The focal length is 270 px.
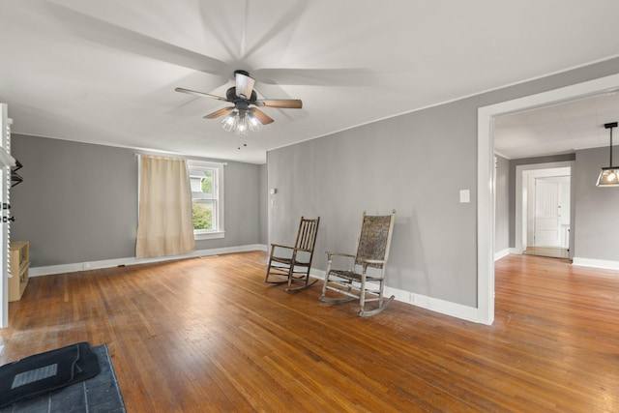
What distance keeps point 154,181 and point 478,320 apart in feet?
19.2

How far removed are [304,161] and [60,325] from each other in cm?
373

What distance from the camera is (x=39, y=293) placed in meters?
3.68

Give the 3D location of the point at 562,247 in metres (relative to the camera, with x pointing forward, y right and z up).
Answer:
(7.41, 6.83, -1.10)

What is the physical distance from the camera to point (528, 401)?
5.38ft

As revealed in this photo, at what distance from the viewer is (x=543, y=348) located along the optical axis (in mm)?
2256

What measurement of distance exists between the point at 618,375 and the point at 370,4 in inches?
116

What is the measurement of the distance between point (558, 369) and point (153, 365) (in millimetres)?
2948

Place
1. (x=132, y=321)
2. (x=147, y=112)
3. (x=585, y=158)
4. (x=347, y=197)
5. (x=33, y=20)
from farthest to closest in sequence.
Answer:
(x=585, y=158), (x=347, y=197), (x=147, y=112), (x=132, y=321), (x=33, y=20)

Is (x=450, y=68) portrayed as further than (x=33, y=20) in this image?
Yes

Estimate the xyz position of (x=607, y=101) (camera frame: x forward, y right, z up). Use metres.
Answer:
(2.99, 3.25, 1.15)

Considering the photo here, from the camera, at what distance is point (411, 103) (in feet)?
10.2

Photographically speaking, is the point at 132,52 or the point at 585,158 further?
the point at 585,158

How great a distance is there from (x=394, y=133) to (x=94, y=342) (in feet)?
12.5

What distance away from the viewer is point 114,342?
7.82ft

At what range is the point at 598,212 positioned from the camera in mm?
5273

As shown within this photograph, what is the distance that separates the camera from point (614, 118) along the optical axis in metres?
3.62

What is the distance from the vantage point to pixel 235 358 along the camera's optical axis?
2127mm

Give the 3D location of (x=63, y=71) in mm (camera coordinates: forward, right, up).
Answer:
(2311, -2073, 1140)

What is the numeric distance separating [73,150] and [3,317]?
3239 mm

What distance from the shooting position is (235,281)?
4.27 meters

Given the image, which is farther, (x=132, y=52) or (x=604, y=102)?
(x=604, y=102)

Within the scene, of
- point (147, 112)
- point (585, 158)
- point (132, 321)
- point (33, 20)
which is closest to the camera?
point (33, 20)
